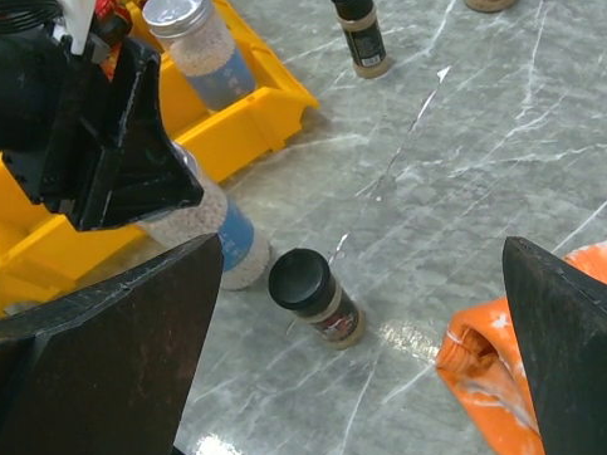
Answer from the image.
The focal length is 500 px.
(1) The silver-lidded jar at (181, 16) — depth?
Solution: ~40.7 cm.
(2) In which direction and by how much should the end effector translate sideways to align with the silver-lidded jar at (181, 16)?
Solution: Left by 15.9 cm.
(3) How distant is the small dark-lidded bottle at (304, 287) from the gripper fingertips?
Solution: ~16.8 cm.
